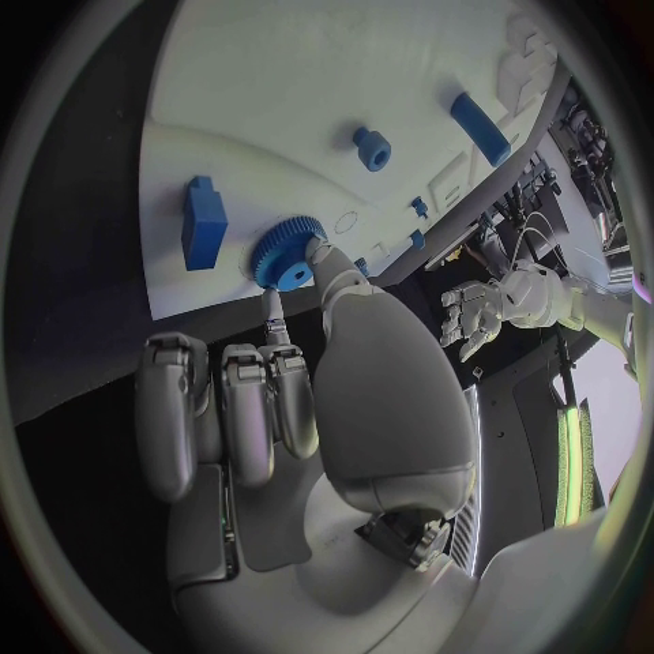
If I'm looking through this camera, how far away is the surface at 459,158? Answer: Roughly 12.5 centimetres.
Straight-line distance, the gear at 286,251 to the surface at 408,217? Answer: It comes to 17.1 centimetres.
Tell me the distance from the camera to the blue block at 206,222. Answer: 4.9 centimetres, roughly.
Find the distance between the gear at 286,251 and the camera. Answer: Its depth is about 11.9 centimetres.
